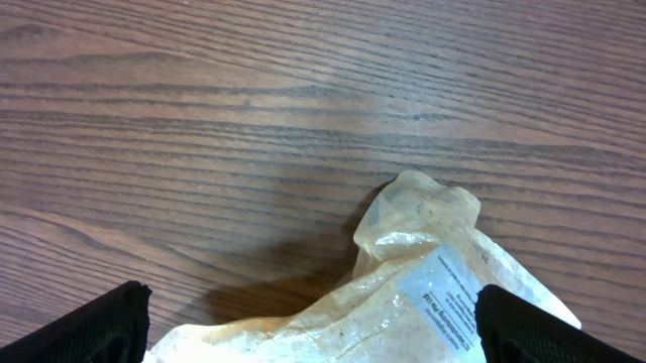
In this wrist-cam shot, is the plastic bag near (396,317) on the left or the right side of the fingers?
right
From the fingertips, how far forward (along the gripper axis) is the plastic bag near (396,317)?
about 39 mm
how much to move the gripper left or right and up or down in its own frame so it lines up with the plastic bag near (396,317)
right by 35 mm, down by 49 mm
